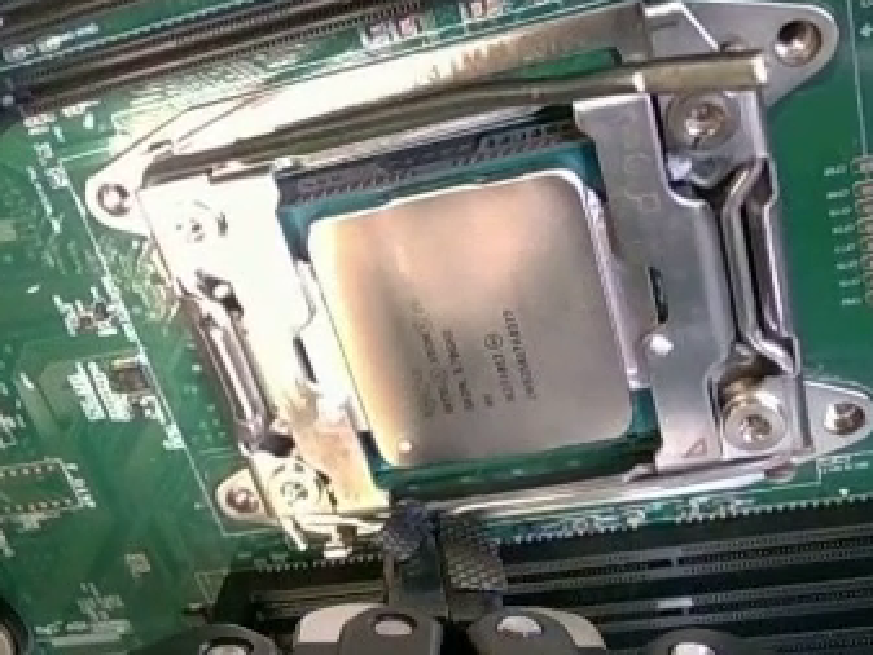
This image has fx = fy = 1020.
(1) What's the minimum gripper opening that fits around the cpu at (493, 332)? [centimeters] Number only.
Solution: 3.8
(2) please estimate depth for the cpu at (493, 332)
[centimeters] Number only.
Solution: 14.0
